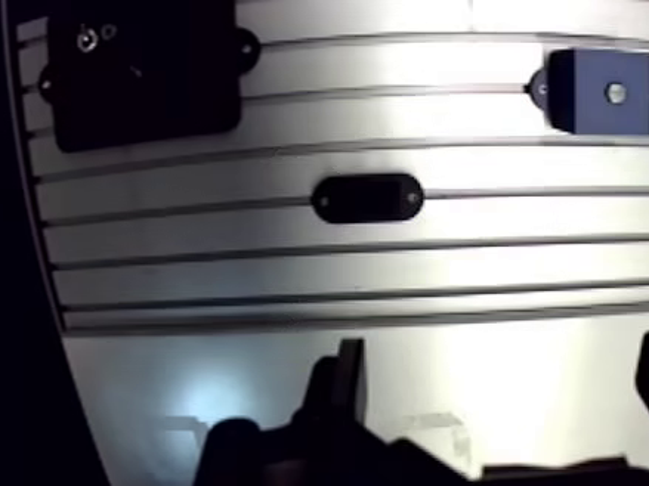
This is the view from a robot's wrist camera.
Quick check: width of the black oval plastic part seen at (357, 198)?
Around 44 mm
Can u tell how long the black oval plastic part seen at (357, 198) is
Around 105 mm
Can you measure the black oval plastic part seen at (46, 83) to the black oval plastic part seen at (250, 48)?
Around 223 mm
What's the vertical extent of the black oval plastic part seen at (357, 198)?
Around 22 mm
